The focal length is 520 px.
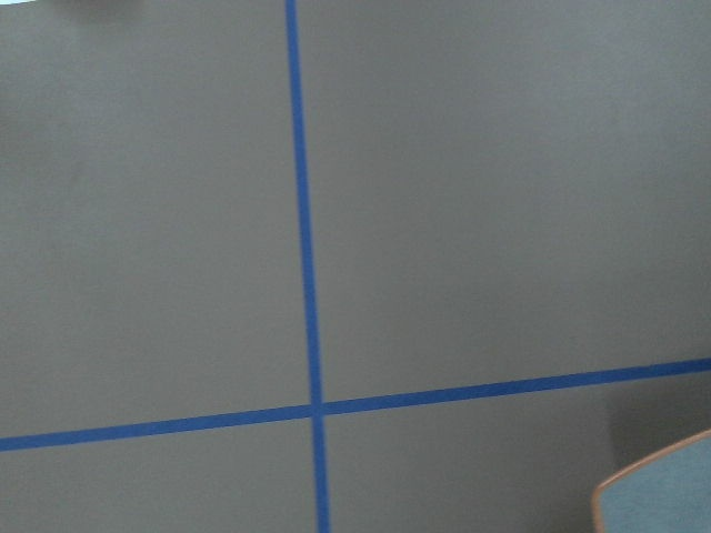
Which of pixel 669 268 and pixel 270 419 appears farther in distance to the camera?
pixel 669 268

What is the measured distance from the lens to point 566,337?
0.430 m

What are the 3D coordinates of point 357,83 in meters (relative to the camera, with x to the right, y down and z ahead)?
(0.002, -0.167, 0.467)

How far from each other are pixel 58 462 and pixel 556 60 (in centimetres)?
54.7

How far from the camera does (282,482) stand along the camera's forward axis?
40.5cm

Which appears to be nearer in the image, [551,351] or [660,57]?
[551,351]

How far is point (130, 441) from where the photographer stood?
408mm

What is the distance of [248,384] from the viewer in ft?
1.370

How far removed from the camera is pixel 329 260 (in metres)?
0.437

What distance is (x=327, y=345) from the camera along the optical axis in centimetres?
42.5

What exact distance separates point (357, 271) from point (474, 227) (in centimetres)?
10.9

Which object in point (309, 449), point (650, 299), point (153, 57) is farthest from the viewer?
point (153, 57)

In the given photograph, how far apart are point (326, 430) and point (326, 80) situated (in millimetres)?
305

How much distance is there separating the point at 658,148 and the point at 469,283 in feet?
0.703

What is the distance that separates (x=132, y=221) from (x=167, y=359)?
0.398 ft

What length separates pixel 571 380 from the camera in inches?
16.69

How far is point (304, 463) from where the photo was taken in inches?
16.07

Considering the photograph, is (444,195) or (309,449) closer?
(309,449)

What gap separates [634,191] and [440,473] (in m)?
0.295

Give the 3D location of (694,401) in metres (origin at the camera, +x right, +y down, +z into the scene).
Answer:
(0.280, 0.109, 0.423)

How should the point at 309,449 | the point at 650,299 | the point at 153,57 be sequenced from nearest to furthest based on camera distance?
the point at 309,449
the point at 650,299
the point at 153,57

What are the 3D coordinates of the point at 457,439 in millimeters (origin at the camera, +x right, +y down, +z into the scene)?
(82, 137, 414)

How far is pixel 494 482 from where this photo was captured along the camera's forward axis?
40.8cm
